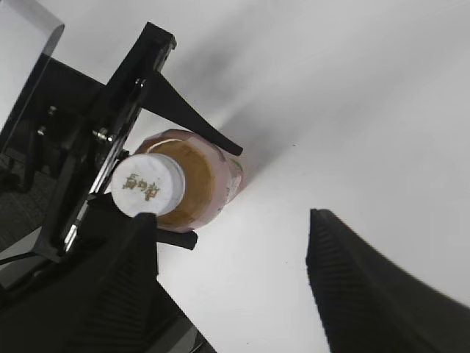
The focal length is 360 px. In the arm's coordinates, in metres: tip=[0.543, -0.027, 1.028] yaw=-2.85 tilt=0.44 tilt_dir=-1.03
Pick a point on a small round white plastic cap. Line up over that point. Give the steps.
Small round white plastic cap: pixel (148, 186)
Where the gripper would land: (257, 187)
Error right in the image ≈ -0.043 m
Error up in the image ≈ 0.015 m
Image right, in the arm's axes = (cos(yaw), sin(yaw)) = (cos(-2.85), sin(-2.85)) = (-0.958, -0.287)
Image up, in the arm's axes = (-sin(yaw), cos(yaw)) = (0.287, -0.958)
Move = error right * image right + error up * image up = -0.043 * (-0.958, -0.287) + 0.015 * (0.287, -0.958) = (0.045, -0.002) m
Goal = tip + move = (0.543, -0.027) + (0.045, -0.002) = (0.588, -0.029) m
Distance to move = sqrt(0.045^2 + (-0.002)^2) = 0.045 m
Lined up before the move (within 0.02 m)? 0.045 >= 0.02, so no
